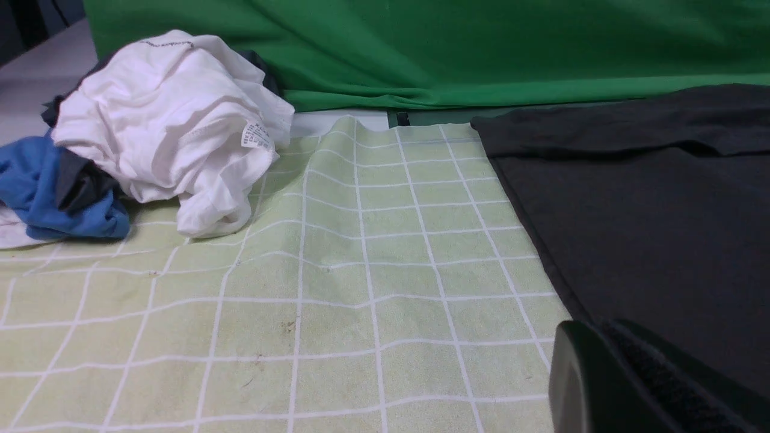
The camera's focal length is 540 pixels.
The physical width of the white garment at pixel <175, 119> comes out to 16.8 cm.
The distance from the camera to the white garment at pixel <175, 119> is 42.6 cm.
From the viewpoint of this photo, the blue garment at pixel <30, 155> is 42.8 cm away.
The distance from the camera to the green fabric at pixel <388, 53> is 61.5 cm.
